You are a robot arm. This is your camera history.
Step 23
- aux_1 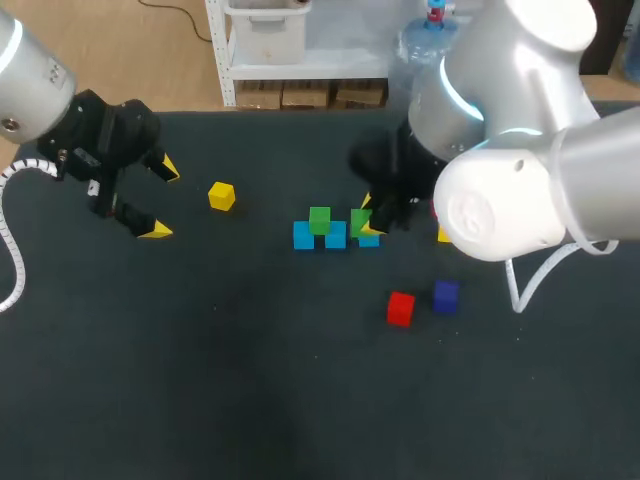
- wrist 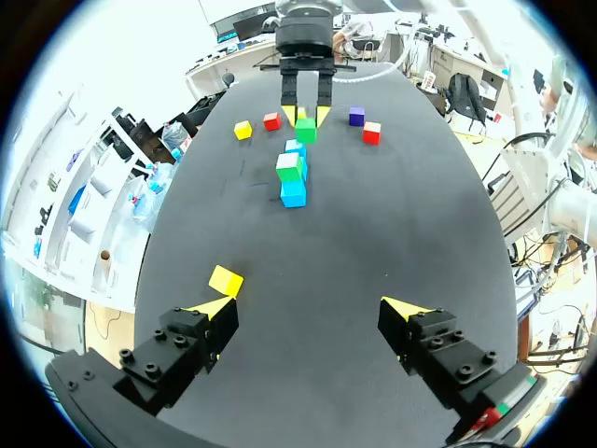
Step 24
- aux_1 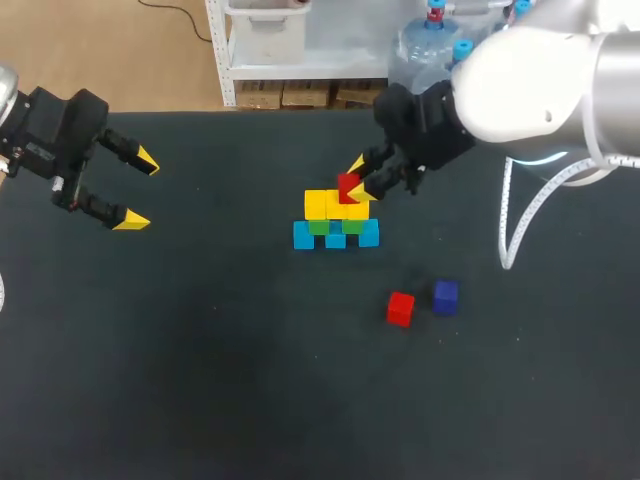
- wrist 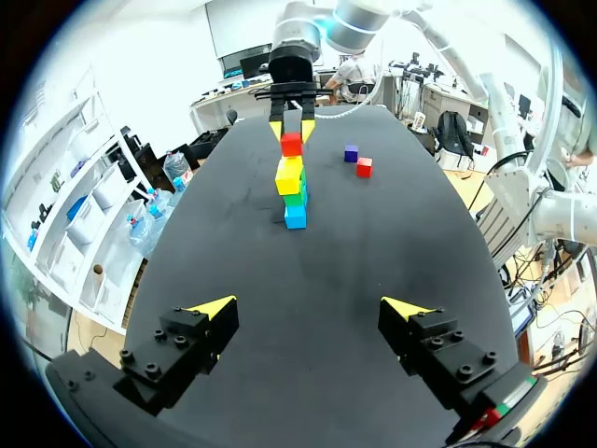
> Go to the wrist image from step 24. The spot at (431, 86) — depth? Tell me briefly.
Maybe 1.334 m.
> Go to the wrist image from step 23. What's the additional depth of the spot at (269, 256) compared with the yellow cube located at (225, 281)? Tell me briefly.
Roughly 0.039 m.
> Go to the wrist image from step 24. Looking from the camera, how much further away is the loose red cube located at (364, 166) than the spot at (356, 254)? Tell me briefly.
I'd say 0.093 m.
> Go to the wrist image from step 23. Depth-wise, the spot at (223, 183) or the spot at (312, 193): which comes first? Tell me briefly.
The nearer one is the spot at (312, 193).
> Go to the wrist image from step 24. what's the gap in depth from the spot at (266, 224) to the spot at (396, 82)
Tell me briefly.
1.569 m behind.
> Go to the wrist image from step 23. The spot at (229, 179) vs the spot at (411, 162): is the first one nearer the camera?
No
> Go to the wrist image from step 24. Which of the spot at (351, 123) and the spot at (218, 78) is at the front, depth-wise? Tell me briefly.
It's the spot at (351, 123).
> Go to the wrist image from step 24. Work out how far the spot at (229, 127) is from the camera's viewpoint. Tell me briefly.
Close to 2.517 m.
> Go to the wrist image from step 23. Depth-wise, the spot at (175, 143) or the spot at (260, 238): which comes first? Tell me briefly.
The nearer one is the spot at (260, 238).
